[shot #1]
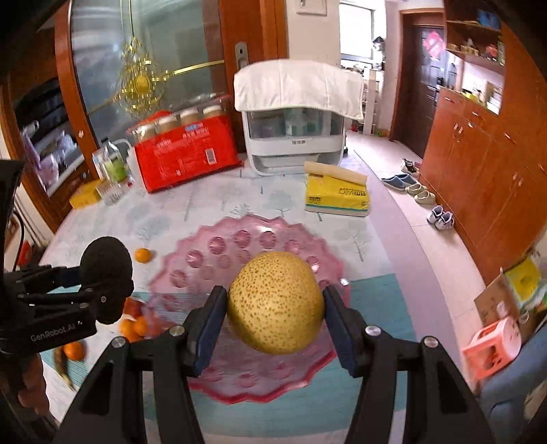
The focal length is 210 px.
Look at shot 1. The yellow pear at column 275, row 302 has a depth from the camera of 9.0 centimetres.
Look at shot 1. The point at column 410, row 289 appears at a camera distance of 29.8 centimetres.
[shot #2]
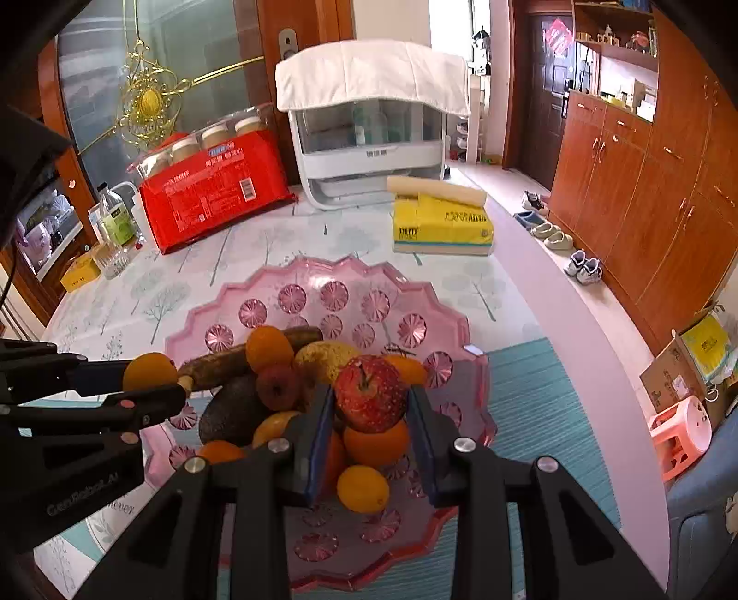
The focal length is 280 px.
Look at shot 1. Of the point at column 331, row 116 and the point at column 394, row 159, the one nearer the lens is the point at column 331, row 116.
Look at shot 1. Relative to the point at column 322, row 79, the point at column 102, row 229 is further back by 9.7 centimetres.
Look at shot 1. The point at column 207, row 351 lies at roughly 7.3 centimetres from the camera.
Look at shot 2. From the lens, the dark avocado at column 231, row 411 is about 18.2 centimetres away.
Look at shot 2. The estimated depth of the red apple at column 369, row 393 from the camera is 10.6 centimetres.
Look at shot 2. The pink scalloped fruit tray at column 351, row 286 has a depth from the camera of 26.6 centimetres.
